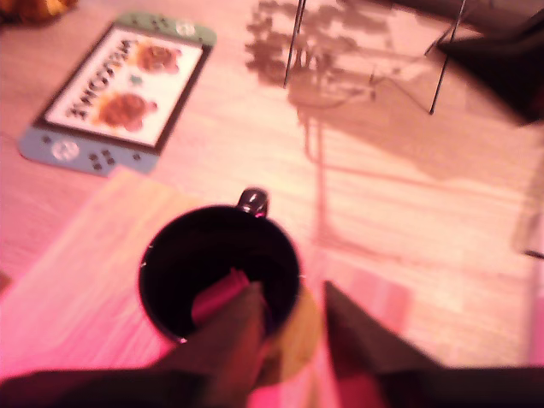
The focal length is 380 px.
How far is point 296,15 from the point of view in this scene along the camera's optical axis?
181.2 centimetres

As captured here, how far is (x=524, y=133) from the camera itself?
1.598 metres

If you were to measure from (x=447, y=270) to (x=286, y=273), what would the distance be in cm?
111.6

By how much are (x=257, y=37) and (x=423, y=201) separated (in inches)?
41.32

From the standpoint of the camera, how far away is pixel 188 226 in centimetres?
21.6

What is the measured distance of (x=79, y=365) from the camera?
25.2 cm

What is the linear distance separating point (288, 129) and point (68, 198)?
2.548ft

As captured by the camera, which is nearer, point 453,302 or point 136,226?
point 136,226

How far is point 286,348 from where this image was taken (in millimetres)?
268

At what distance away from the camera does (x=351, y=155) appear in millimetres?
1417

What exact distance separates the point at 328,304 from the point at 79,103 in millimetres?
1529

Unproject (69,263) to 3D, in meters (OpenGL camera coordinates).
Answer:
(-0.151, -0.045, -0.290)

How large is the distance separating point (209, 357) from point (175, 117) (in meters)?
1.426

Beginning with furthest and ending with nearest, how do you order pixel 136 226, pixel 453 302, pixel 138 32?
1. pixel 138 32
2. pixel 453 302
3. pixel 136 226

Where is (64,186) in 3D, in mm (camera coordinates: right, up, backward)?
(-637, 52, -1198)

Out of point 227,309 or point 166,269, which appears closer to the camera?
point 227,309

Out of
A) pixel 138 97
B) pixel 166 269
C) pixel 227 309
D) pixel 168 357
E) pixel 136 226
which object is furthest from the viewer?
pixel 138 97

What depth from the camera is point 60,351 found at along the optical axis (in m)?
0.256

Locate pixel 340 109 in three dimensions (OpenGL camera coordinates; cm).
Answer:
(27.4, 38.2, -155.5)

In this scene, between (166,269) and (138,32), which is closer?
(166,269)

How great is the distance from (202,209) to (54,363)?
0.488ft

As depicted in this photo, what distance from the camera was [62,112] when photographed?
1371 millimetres

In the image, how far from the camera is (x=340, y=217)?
125.0cm
